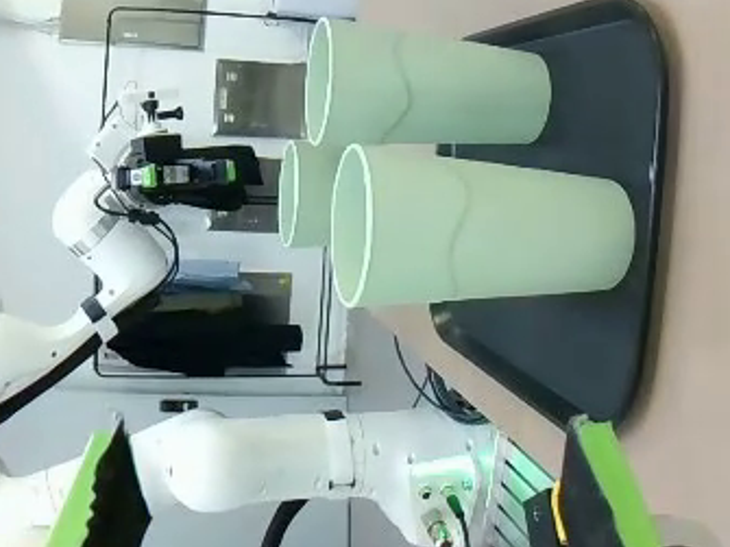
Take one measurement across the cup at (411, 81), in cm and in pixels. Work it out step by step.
Real size: about 17.3 cm
Opposite edges: (306, 81), (550, 81)
Size in the image = 550 - 306 = 244 px
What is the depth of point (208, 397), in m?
4.30
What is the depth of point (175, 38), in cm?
409.7
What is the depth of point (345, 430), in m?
0.95
